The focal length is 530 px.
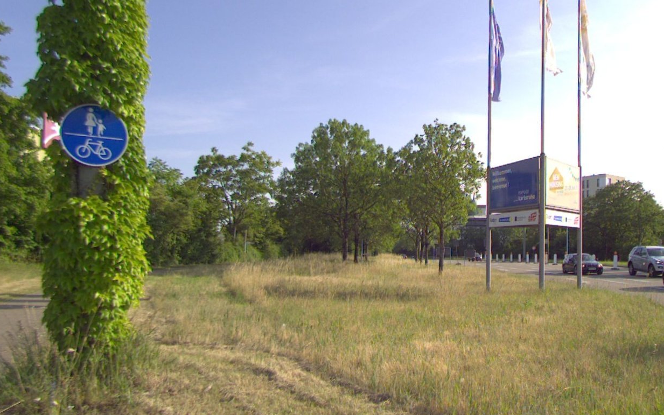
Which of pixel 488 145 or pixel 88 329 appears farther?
pixel 488 145

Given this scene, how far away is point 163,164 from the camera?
4233 centimetres

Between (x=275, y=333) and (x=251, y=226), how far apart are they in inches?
1850

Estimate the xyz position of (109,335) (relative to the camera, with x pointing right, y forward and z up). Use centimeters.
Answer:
(-326, 820, -183)

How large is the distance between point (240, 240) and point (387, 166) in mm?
25601

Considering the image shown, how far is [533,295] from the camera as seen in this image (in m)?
14.1

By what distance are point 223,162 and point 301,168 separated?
2222cm

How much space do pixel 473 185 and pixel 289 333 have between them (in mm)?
24733

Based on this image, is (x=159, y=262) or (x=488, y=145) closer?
(x=488, y=145)

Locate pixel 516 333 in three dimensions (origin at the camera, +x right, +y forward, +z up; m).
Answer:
(2.82, 7.83, -1.85)

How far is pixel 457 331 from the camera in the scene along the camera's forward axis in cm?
832

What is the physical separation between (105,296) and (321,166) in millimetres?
23054

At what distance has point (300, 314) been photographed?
1024cm

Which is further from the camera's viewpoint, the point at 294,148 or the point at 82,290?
the point at 294,148

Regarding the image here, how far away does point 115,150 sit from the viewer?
5710 mm

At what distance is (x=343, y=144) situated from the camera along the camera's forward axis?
137 feet

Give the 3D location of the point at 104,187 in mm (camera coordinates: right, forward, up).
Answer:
(-14354, 36162, 1175)

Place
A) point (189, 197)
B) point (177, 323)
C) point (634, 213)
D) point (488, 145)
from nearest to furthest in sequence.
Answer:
point (177, 323), point (488, 145), point (189, 197), point (634, 213)

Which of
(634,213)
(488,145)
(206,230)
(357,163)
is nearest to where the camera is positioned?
(488,145)

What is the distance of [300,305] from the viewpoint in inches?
430

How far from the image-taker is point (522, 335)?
25.5 feet

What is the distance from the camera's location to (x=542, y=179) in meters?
16.1

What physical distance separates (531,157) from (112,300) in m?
13.0
